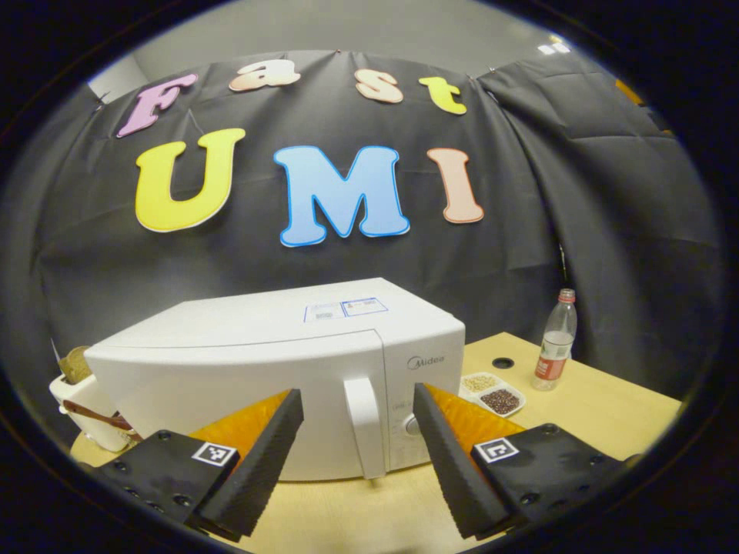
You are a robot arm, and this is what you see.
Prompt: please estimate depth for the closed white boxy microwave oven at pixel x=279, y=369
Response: It's about 0.169 m away.

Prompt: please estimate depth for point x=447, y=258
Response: It's about 0.732 m away.

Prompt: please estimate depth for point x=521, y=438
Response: It's about 0.061 m away.

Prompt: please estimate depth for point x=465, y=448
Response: It's about 0.070 m away.

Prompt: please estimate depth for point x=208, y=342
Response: It's about 0.190 m away.

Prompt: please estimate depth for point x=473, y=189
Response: It's about 0.755 m away.

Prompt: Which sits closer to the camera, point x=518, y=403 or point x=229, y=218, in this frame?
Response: Point x=518, y=403 sits closer.

